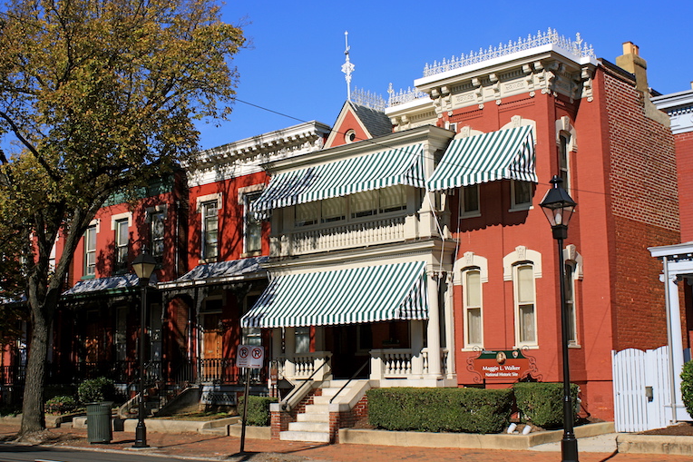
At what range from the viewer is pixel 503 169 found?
68.6 ft

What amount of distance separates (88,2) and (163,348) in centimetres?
1329

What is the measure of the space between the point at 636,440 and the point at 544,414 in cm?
266

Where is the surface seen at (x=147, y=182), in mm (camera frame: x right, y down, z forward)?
(-6202, -1497, 25902)

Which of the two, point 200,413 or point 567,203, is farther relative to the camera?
point 200,413

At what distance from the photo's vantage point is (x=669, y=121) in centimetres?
2446

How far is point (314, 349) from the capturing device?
1037 inches

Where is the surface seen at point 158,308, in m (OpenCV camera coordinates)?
(-7.38, 3.02, 32.59)

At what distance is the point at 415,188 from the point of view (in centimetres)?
2311

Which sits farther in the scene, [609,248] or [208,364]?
[208,364]

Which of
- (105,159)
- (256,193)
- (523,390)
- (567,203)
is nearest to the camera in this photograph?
(567,203)

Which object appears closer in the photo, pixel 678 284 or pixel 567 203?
pixel 567 203

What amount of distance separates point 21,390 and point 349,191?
1933 centimetres

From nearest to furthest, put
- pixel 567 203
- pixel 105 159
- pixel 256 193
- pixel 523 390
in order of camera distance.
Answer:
pixel 567 203
pixel 523 390
pixel 105 159
pixel 256 193

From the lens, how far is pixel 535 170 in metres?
22.0

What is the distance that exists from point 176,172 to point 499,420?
17969 mm

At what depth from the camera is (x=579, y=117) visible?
23080mm

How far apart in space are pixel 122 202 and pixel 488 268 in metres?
17.6

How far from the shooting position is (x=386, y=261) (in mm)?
23388

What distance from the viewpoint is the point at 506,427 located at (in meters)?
19.5

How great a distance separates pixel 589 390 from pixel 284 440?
26.4ft

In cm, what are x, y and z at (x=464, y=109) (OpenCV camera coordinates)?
(337, -346, 2373)

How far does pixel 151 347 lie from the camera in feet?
105
